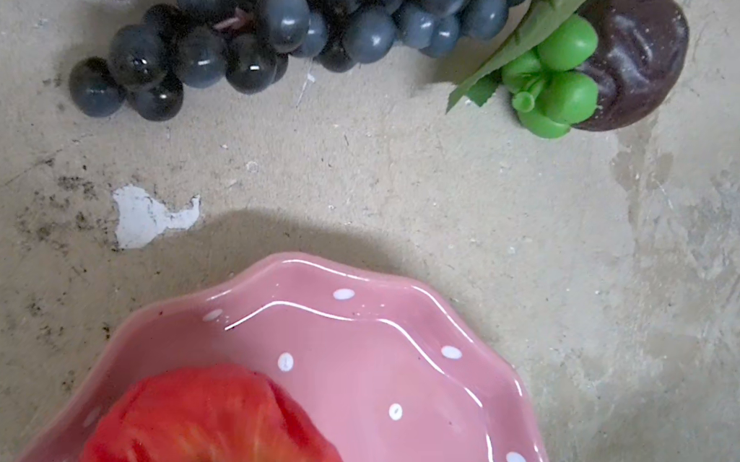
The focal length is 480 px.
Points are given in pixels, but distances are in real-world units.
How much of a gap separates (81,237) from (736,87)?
37.5 centimetres

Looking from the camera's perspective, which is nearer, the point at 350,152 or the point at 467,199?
the point at 350,152

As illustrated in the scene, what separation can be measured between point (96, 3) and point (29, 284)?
9.6 cm

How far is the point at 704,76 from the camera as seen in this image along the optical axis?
32.7 centimetres

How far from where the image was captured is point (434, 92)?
0.747 feet

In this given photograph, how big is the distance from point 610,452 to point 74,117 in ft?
0.867

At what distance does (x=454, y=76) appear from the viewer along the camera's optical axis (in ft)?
0.769

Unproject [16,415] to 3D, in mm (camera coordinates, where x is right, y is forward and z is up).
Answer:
(-108, 132, -53)

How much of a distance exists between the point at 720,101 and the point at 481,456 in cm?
25.7

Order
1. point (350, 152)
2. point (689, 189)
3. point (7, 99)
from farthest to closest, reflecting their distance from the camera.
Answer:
point (689, 189) > point (350, 152) > point (7, 99)

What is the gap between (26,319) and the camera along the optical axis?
13.6 centimetres

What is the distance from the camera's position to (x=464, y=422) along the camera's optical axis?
19.8cm

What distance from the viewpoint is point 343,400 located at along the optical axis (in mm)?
176

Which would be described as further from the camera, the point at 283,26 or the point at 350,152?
the point at 350,152

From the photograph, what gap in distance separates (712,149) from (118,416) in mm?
340

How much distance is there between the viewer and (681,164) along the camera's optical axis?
30.4 centimetres

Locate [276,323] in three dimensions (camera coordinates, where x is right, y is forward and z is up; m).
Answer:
(-0.033, 0.165, -0.030)

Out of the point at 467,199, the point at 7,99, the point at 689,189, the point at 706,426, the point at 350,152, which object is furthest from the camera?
the point at 689,189

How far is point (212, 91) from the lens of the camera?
176 millimetres

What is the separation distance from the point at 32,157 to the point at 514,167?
20.3cm

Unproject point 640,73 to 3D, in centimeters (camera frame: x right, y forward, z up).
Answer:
(10.2, 21.3, 5.8)

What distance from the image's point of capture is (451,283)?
218 millimetres

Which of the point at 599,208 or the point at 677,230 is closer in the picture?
the point at 599,208
